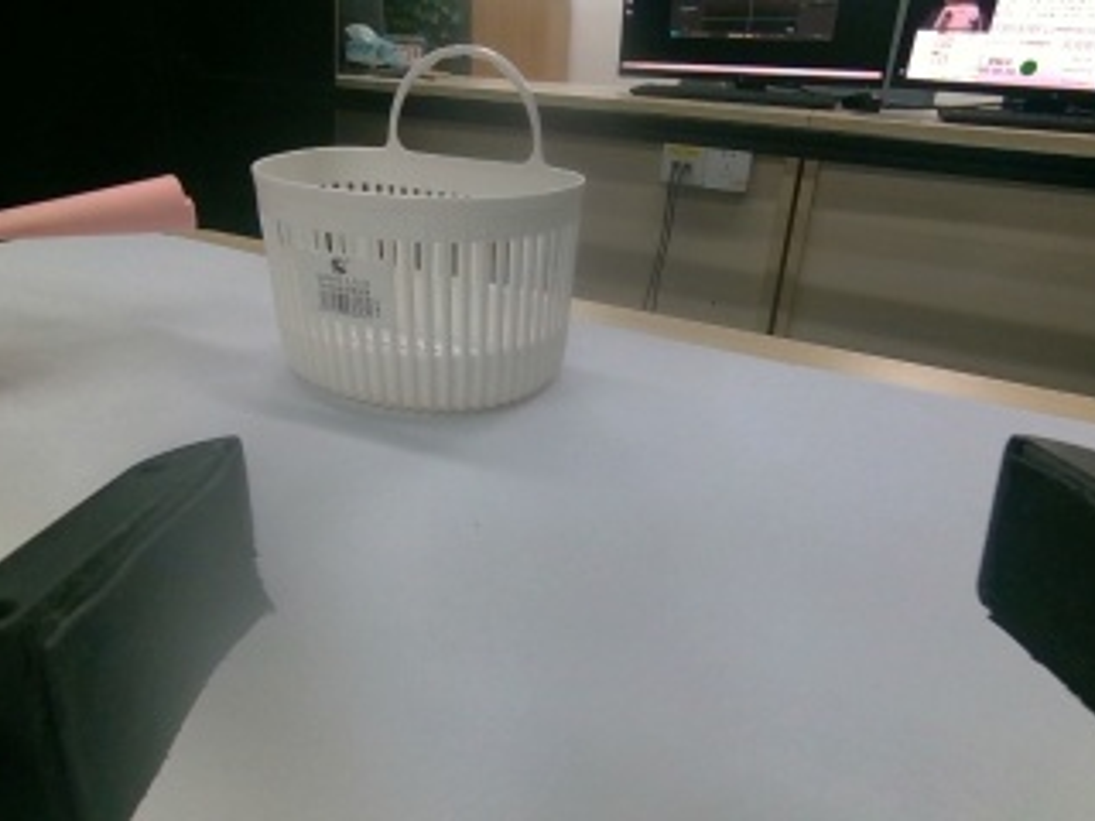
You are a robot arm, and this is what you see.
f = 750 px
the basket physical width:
14 centimeters.
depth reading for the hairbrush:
35 centimeters.
